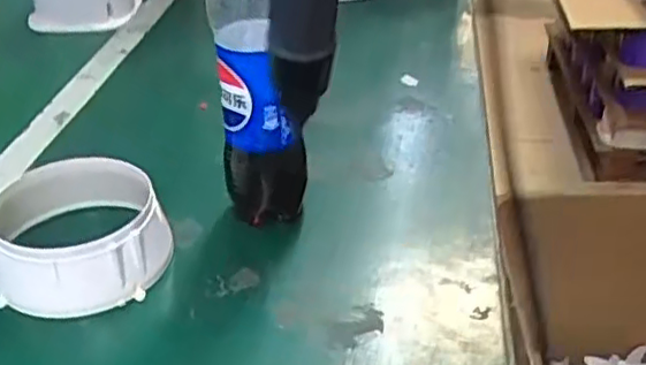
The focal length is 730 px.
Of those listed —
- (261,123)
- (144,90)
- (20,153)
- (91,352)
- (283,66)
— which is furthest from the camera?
(144,90)

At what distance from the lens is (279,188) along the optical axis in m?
0.538

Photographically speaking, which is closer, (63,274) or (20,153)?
(63,274)

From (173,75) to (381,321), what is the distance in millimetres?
360

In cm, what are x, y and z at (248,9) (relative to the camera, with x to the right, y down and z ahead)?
(-4.9, -11.4, 48.1)

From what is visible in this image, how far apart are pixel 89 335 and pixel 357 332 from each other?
0.570 ft

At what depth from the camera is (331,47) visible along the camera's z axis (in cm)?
34.9

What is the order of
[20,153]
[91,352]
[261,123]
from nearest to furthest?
1. [91,352]
2. [261,123]
3. [20,153]

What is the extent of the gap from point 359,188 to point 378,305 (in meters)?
0.174

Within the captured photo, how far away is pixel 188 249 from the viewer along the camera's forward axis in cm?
55.5

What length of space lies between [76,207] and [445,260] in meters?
0.289

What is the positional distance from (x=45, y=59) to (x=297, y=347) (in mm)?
1045

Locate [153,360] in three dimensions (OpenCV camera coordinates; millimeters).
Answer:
(-106, 112, 453)

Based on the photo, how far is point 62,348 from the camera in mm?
460

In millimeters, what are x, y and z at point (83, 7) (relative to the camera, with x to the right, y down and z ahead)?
(-302, -221, 916)

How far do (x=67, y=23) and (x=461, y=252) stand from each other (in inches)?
25.05

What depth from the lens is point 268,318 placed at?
47.4 centimetres

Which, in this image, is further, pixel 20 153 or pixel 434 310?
pixel 20 153

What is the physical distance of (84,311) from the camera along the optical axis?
47.6cm

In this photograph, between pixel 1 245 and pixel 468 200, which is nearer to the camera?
pixel 1 245

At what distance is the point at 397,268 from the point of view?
515 mm

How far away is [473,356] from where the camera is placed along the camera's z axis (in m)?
0.448

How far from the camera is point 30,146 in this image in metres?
0.665
